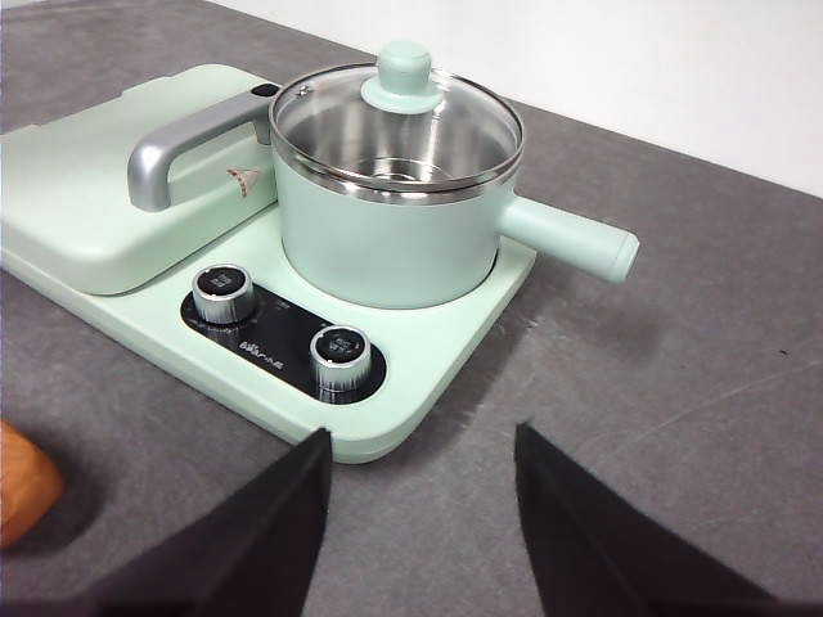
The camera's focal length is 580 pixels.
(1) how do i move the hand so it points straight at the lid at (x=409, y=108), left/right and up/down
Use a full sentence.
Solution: Before approaching the lid at (x=409, y=108), the arm must first move 7 mm left and 58 mm up.
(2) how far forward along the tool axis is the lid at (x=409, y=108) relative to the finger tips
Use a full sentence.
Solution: The forward offset of the lid at (x=409, y=108) from the gripper's fingertips along the tool axis is 252 mm.
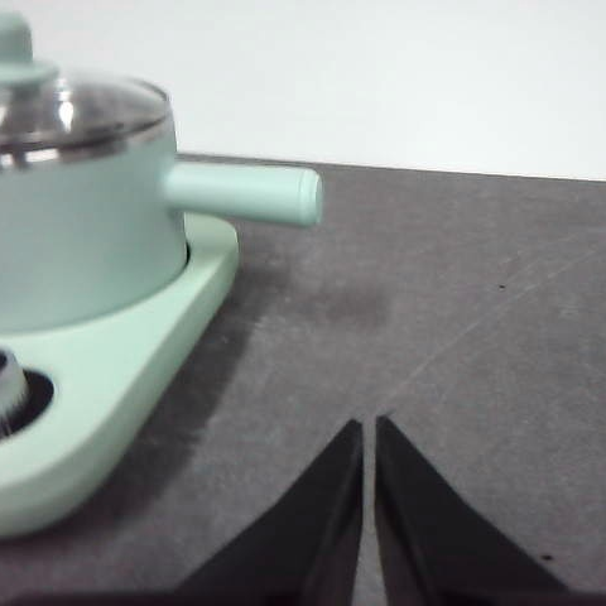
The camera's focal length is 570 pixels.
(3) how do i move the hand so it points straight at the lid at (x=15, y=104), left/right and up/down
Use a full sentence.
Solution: Before approaching the lid at (x=15, y=104), the arm must first move 170 mm left and 61 mm up.
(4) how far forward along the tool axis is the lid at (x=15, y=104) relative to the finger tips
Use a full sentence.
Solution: The forward offset of the lid at (x=15, y=104) from the gripper's fingertips along the tool axis is 189 mm.
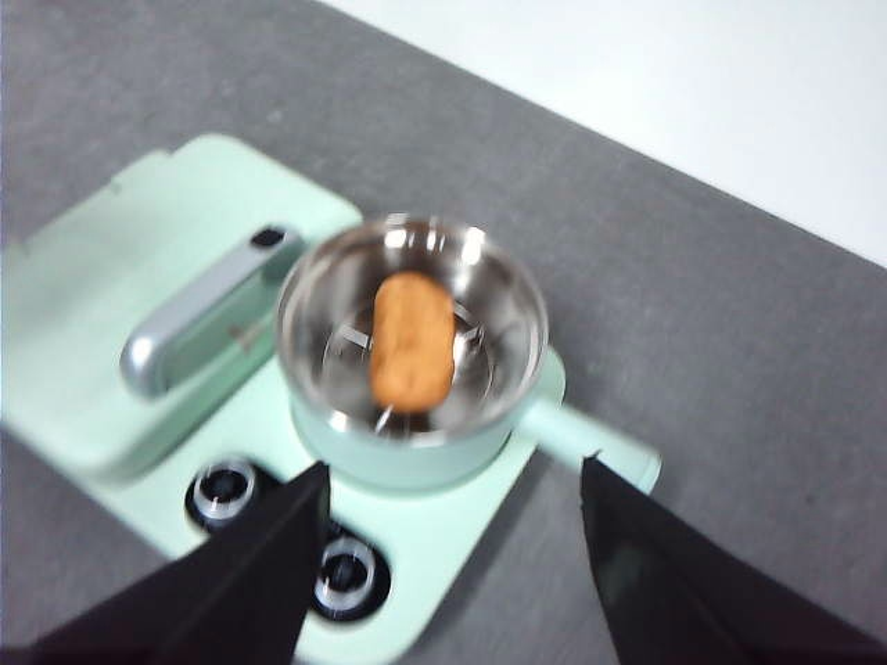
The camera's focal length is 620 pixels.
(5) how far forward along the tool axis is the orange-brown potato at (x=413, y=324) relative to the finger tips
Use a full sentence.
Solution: The forward offset of the orange-brown potato at (x=413, y=324) from the gripper's fingertips along the tool axis is 231 mm.
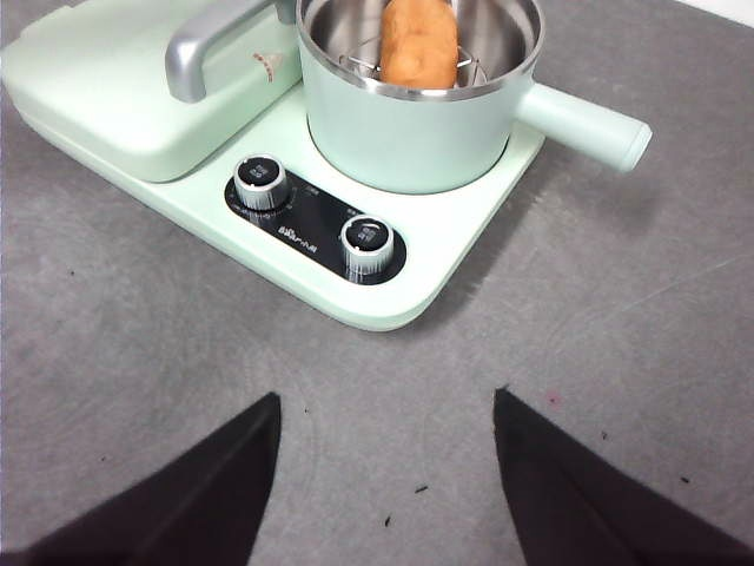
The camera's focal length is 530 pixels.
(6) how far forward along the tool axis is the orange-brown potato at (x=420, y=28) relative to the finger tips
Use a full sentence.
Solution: The forward offset of the orange-brown potato at (x=420, y=28) from the gripper's fingertips along the tool axis is 266 mm.
